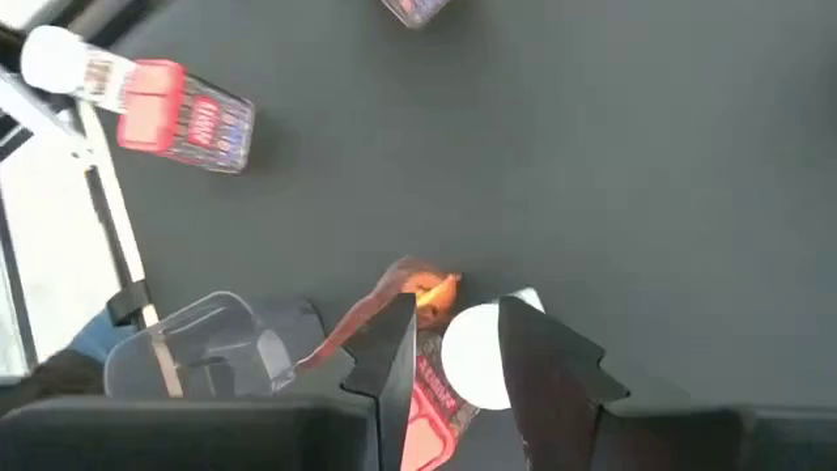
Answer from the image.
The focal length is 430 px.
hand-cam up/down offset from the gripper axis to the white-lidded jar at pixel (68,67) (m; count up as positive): 0.064
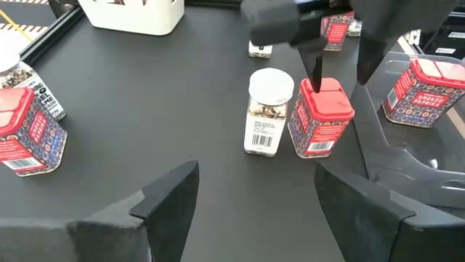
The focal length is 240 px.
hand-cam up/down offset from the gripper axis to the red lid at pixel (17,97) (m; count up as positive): 0.007
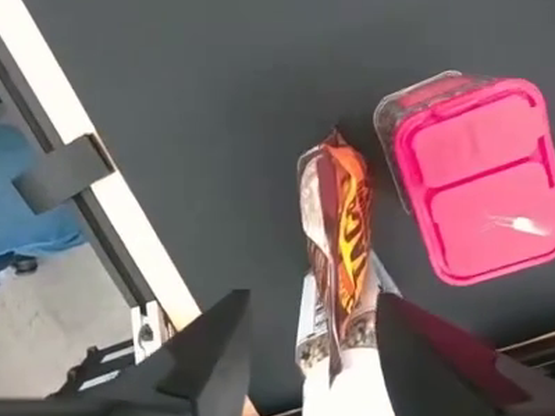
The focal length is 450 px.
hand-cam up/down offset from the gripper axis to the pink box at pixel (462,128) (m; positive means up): 0.035
